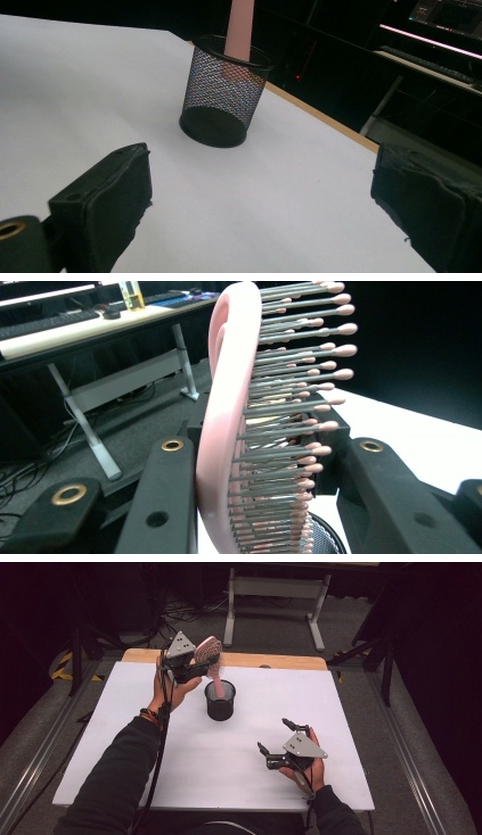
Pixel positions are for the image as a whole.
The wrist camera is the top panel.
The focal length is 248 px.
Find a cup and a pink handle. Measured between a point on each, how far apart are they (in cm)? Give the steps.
Cup: pixel (222, 97), depth ~ 24.3 cm
Pink handle: pixel (240, 29), depth ~ 23.2 cm
Offset in the image plane ~ 6.5 cm
Depth offset = 24.3 - 23.2 = 1.1 cm
Total distance = sqrt(offset in the image plane**2 + depth offset**2) = sqrt(6.5**2 + 1.1**2) = 6.6 cm
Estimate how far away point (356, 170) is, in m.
0.318
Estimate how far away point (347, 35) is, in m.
1.485
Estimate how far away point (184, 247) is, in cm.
16.4
